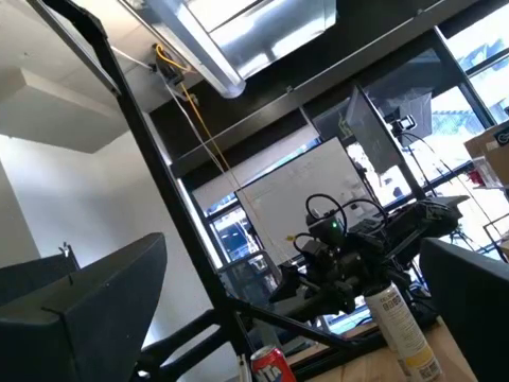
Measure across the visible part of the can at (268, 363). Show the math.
True span ≈ 6.7 cm
Edges: (251, 363), (286, 363)
Span in the image = 286 - 251 = 35 px
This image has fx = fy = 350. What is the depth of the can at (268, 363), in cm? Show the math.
Depth = focal length * true span / span in the image = 350 * 6.7 / 35 = 67.0 cm
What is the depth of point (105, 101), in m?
2.815
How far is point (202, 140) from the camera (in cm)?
333.0
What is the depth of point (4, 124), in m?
2.241
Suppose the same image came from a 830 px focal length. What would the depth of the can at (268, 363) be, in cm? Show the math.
Depth = focal length * true span / span in the image = 830 * 6.7 / 35 = 158.9 cm
